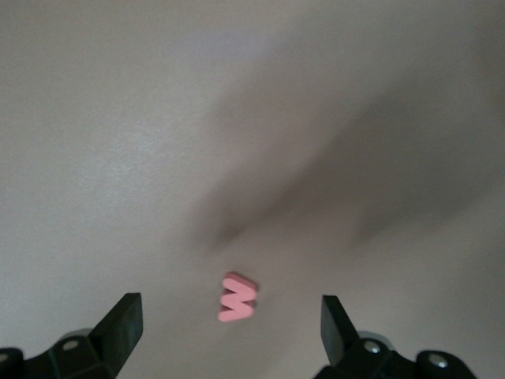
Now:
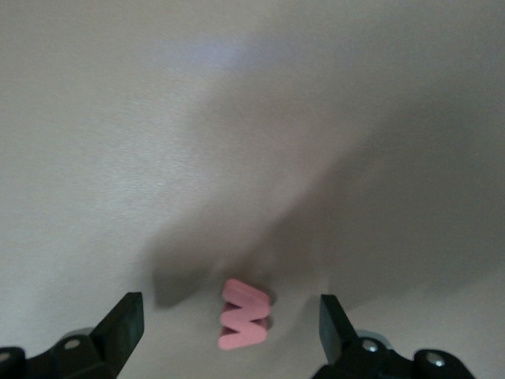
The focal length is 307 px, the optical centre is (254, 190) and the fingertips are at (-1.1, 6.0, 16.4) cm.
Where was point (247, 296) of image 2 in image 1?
[241, 285]
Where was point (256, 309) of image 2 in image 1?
[246, 294]
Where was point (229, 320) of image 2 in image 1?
[226, 301]
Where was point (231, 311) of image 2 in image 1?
[228, 295]
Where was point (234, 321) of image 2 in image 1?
[230, 302]
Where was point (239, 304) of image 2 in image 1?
[234, 290]
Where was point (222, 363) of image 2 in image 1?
[219, 331]
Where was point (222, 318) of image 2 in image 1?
[221, 299]
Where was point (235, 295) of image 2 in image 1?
[232, 284]
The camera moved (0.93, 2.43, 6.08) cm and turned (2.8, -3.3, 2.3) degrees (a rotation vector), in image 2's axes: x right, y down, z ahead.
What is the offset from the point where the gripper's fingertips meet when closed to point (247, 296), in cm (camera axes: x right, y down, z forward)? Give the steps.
Same point in image 1: (241, 285)
Lens distortion: small
With the camera's turn undone = (241, 285) rotated by (-2.8, 3.3, -2.3) degrees = (263, 302)
Parallax in x = 263 - 247 = 16 px
Pixels from centre = 263 - 254 = 9 px
Depth = (focal length * move right - pixels from centre * move ahead) / parallax = (307 * 0.93 - 9 * 6.08) / 16 = (285.51 - 54.72) / 16 = 230.79 / 16 = 14.4 cm
Right of the camera = (x - centre x) * depth / focal length = (247 - 254) * 14.4 / 307 = -0.3 cm
Down from the camera = (y - centre y) * depth / focal length = (296 - 190) * 14.4 / 307 = 5.0 cm
Offset = (right, down, depth) - fingertips = (-0.3, 5.0, 14.4) - (-1.1, 6.0, 16.4) = (0.8, -1.0, -2.0) cm
Between the fingers? maybe
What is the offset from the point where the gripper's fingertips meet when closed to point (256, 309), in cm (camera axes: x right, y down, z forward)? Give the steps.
Same point in image 1: (246, 294)
Lens distortion: small, but the parallax is too slight for a reliable depth
Depth by eye ~ 15.0 cm
Right of the camera = (x - centre x) * depth / focal length = (256 - 254) * 15.0 / 307 = 0.1 cm
Down from the camera = (y - centre y) * depth / focal length = (309 - 190) * 15.0 / 307 = 5.8 cm
Offset = (right, down, depth) - fingertips = (0.1, 5.8, 15.0) - (-1.1, 6.0, 16.4) = (1.2, -0.2, -1.4) cm
Between the fingers? yes
